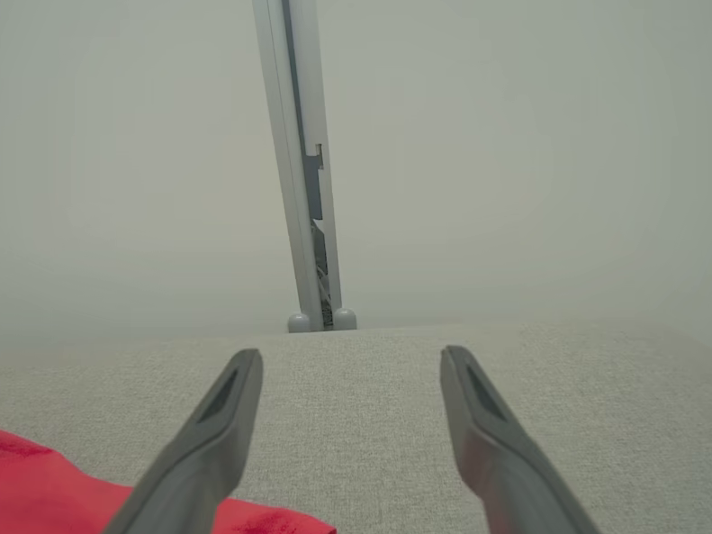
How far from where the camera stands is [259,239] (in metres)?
0.69

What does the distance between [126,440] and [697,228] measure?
2.644 ft

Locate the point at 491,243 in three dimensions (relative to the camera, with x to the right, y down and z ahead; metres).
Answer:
(0.208, -0.035, 0.701)

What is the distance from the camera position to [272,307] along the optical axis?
73.8cm

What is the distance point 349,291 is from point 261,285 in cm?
14.4

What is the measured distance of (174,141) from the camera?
0.64 metres

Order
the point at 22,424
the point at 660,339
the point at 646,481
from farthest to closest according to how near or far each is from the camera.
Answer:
the point at 660,339
the point at 22,424
the point at 646,481

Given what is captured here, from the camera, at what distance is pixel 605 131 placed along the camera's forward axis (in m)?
0.64

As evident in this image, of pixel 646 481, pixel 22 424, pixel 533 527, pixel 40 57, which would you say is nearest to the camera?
pixel 533 527

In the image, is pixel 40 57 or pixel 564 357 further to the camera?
pixel 40 57

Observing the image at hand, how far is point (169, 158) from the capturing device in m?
0.64

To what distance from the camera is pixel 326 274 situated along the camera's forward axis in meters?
0.73

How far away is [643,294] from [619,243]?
0.11m

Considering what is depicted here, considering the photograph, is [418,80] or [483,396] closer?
[483,396]

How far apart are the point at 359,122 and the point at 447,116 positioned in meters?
0.12

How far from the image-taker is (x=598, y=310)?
2.398 ft

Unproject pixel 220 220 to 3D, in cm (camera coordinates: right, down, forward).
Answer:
(-20.4, -6.9, 67.9)

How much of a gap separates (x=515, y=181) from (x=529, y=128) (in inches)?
2.83

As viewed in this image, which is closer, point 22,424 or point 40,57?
point 22,424

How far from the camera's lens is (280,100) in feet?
2.05

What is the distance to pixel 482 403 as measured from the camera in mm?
86

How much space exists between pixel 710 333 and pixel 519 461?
904 mm

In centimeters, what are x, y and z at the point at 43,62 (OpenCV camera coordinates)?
(-40.5, -26.4, 59.1)
